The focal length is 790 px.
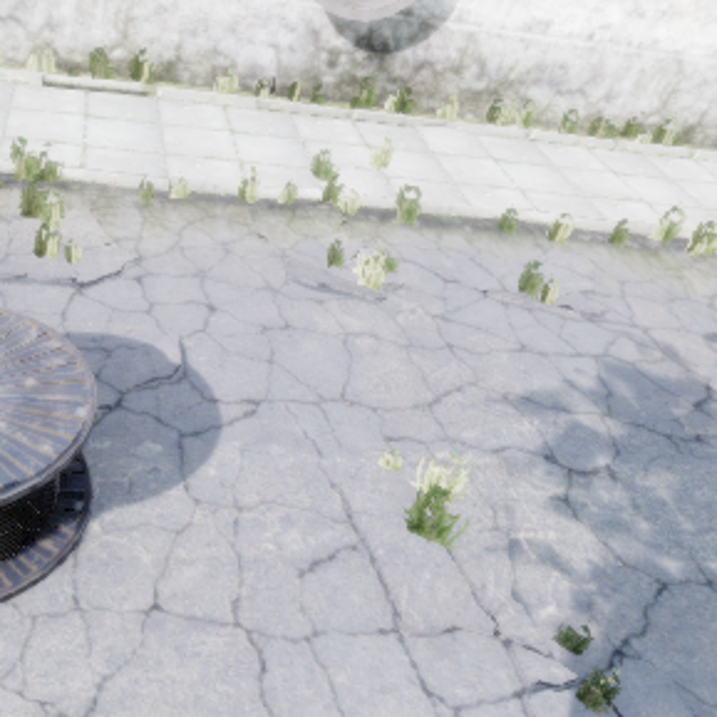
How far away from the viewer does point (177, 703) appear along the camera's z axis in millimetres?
4212

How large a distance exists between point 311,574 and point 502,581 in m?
1.36

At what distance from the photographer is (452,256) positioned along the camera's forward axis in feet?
32.1

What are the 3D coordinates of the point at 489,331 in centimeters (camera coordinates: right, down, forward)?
(127, -23, 854)

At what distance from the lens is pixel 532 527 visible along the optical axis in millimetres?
6238

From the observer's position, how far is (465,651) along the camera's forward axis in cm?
508

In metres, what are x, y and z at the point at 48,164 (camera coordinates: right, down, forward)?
(-3.54, -2.16, 8.85)

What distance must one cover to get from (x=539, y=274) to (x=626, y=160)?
5.76 meters

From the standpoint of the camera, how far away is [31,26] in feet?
37.7

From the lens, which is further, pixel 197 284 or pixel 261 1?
pixel 261 1

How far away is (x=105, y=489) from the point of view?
17.7 feet

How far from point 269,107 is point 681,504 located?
843 centimetres

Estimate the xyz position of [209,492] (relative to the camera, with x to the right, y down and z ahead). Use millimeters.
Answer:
(-1107, 992, 5638)

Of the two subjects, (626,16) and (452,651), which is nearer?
(452,651)

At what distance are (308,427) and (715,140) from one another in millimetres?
11988

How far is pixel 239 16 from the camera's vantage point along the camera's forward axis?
12.2m

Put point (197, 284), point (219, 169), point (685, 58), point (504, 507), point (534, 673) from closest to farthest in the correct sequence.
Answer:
point (534, 673), point (504, 507), point (197, 284), point (219, 169), point (685, 58)

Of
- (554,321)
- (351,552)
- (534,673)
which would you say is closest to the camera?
(534,673)

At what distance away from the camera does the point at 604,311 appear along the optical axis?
9291 mm

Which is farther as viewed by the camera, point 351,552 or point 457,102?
point 457,102

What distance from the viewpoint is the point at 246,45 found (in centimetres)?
1251

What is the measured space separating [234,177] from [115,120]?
2.08 metres

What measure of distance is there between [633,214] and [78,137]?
7674 millimetres
